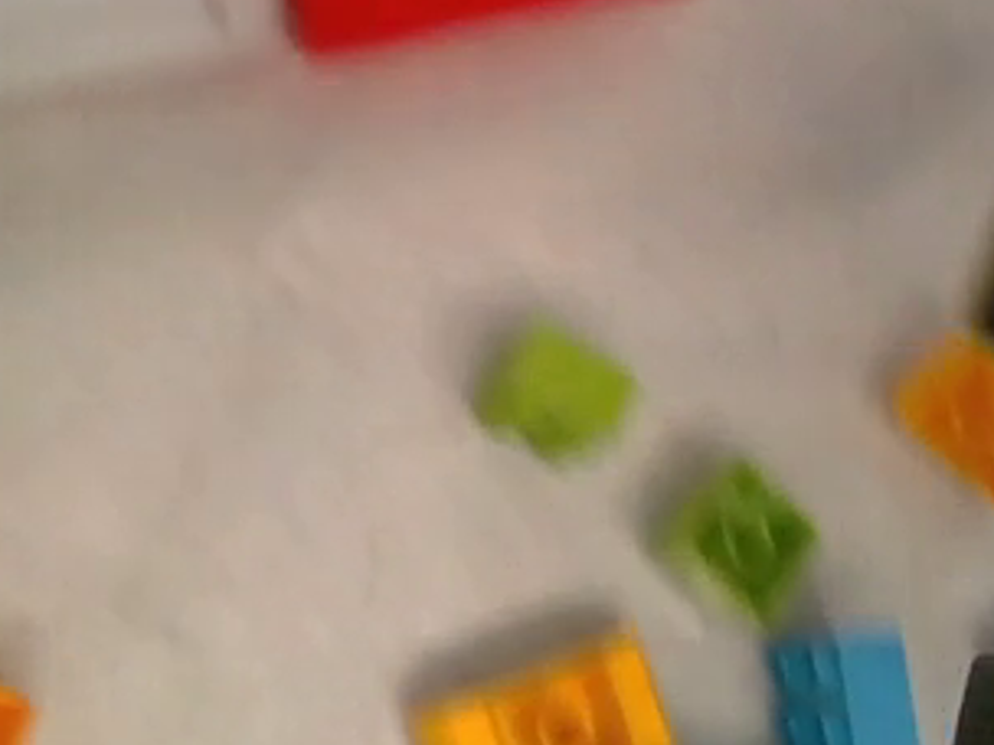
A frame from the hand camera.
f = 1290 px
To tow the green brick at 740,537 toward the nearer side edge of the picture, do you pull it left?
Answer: no
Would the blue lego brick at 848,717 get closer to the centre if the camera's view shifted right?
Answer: yes
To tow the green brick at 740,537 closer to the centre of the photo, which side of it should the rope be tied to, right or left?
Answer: left
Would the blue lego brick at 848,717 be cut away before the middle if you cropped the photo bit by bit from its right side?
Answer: yes
